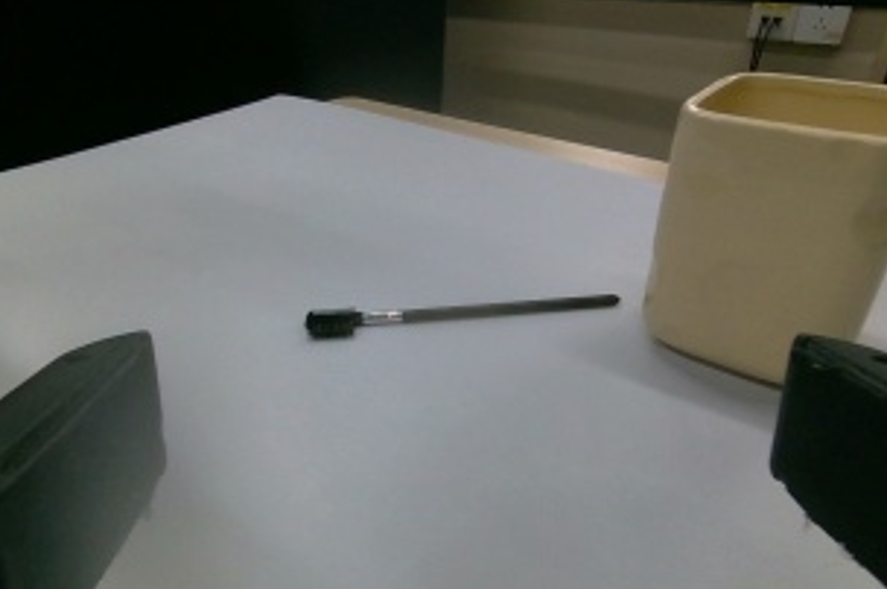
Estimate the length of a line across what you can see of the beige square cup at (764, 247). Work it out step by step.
True span ≈ 13.1 cm
Endpoints: (722, 366), (824, 81)
Apparent span = √((824 - 722)² + (366 - 81)²) = 303 px
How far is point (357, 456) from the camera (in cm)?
24.8
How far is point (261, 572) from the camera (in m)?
0.206
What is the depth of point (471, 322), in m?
0.323
